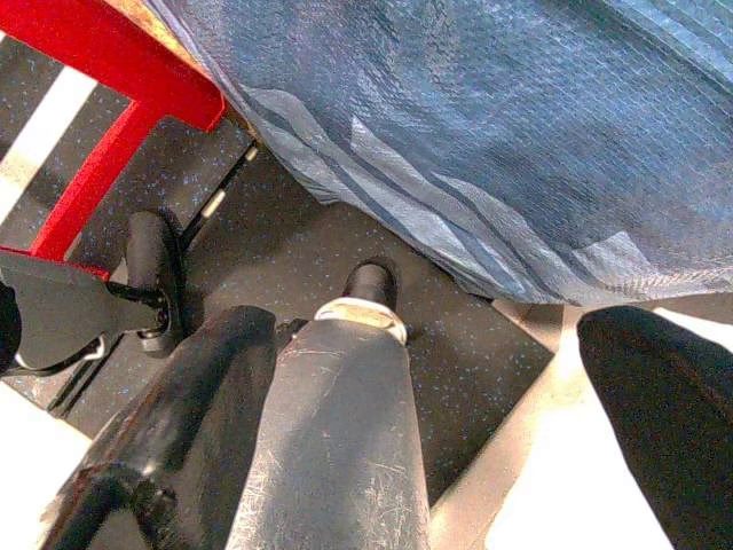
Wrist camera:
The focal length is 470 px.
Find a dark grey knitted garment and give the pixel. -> Dark grey knitted garment not visible.
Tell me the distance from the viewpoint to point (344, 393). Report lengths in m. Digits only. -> 0.153
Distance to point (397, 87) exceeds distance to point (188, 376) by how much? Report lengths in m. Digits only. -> 0.116
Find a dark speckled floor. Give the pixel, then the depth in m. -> (344, 229), 0.600 metres
